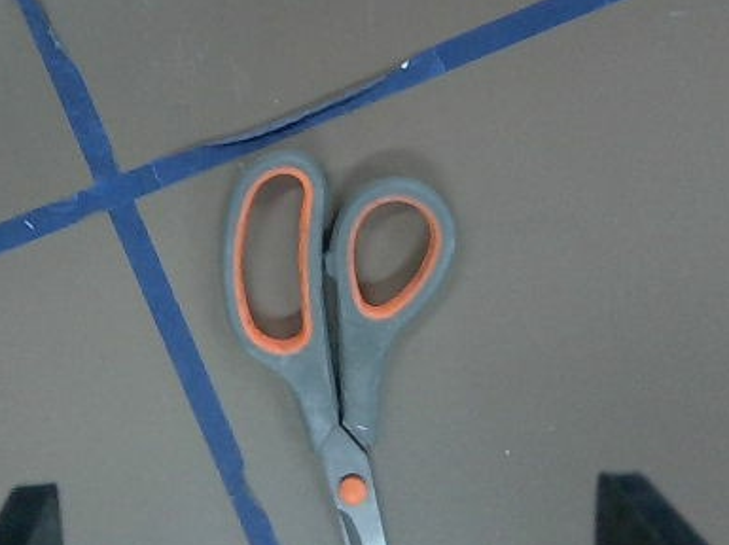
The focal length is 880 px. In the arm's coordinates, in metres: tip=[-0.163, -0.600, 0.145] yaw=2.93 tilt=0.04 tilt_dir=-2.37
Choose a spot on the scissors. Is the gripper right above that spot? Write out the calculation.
Scissors: at (332, 362)
Where the gripper would land: (285, 318)
Gap right in the picture: about 0.016 m
Gap up in the picture: about -0.015 m
Picture right, in the arm's axes = (cos(yaw), sin(yaw)) = (cos(2.93), sin(2.93)) = (-0.978, 0.210)
Picture up, in the arm's axes = (-sin(yaw), cos(yaw)) = (-0.210, -0.978)
Move = gap right * picture right + gap up * picture up = 0.016 * (-0.978, 0.210) + (-0.015) * (-0.210, -0.978) = (-0.012, 0.018) m
Target = tip + move = (-0.163, -0.600) + (-0.012, 0.018) = (-0.175, -0.582) m
Length of the move = sqrt((-0.012)^2 + 0.018^2) = 0.022 m
Lined up (within 0.02 m)? 0.022 >= 0.02, so no
